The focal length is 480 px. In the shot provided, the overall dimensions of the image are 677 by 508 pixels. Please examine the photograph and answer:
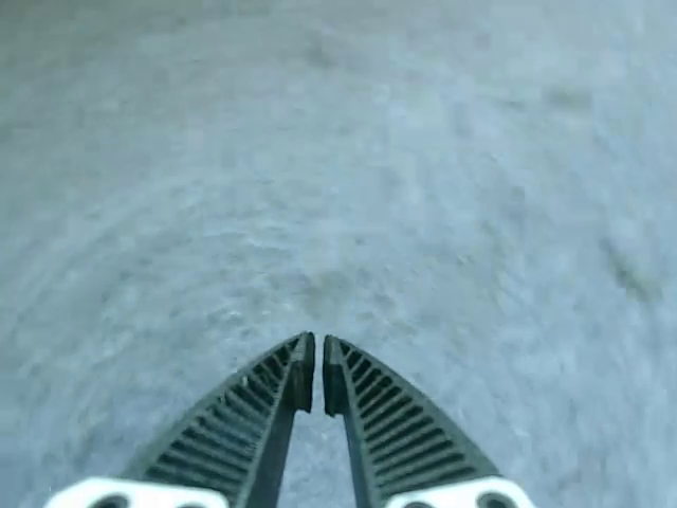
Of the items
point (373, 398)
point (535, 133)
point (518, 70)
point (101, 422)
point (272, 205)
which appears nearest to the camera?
point (373, 398)

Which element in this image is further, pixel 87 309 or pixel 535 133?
pixel 535 133

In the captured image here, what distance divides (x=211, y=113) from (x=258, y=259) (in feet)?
0.301

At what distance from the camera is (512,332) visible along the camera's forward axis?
189 mm

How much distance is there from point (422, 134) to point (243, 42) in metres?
0.119

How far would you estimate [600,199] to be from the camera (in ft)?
0.730

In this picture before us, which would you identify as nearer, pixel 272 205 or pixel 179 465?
pixel 179 465

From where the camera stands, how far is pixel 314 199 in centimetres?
21.8

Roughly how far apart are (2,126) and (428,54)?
0.741ft

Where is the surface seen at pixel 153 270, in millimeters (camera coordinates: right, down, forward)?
(-81, 6, 197)

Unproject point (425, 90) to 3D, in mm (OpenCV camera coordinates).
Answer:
(40, -88, 257)

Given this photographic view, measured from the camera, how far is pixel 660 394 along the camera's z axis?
0.179 m

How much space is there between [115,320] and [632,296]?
208 mm

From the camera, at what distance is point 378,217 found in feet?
0.701

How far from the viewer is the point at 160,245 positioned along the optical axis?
0.666 ft

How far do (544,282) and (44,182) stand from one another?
0.226 metres

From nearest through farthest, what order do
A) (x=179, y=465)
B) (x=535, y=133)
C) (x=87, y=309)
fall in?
(x=179, y=465), (x=87, y=309), (x=535, y=133)

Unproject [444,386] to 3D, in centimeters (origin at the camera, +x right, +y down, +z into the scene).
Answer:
(3.5, 4.9, 17.7)

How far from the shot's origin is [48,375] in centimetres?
17.3

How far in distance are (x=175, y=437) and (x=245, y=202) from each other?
0.469ft

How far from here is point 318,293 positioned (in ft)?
0.636

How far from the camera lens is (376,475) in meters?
0.082

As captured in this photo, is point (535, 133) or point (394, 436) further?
point (535, 133)
